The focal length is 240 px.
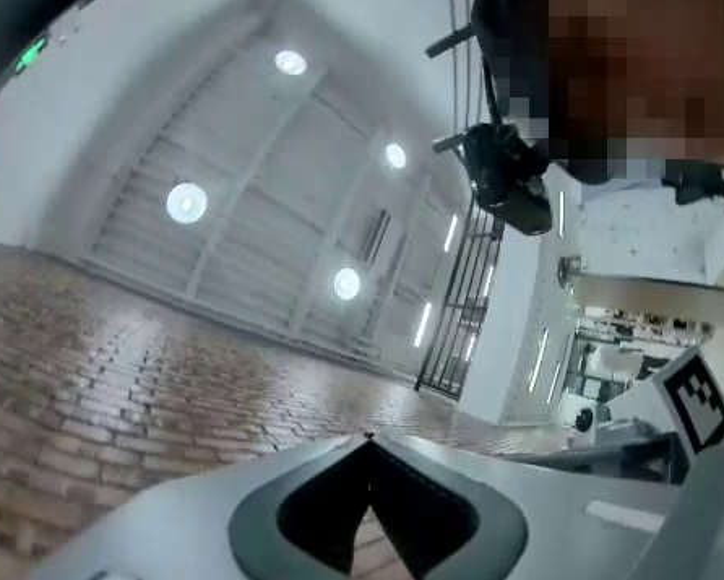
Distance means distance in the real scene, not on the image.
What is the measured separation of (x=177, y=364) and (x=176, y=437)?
2.162 feet

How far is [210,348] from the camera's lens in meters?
1.575

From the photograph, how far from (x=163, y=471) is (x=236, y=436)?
0.294m

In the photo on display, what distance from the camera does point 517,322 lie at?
337.9 centimetres

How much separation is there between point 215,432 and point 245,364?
105.2 cm

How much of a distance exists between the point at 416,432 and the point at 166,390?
4.581 feet

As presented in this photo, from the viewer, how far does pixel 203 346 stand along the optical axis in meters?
1.556

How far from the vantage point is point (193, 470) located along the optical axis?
0.393 m

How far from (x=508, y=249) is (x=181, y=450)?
4754mm

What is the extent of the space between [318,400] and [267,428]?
650 mm

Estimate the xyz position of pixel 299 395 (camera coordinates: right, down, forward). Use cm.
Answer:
(-37.0, 61.4, 132.8)

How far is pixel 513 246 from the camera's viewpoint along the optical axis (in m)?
3.885

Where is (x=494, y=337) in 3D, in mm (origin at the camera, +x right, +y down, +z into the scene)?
(2100, 717, 3536)

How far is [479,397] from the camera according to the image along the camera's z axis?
3.241 metres

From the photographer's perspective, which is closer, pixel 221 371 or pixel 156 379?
pixel 156 379

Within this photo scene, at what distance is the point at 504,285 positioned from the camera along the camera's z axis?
3.769 metres

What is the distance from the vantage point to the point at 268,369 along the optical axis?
169.6 cm

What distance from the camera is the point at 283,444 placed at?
688 mm

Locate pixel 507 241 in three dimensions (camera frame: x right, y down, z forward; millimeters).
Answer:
(2590, -919, 4005)
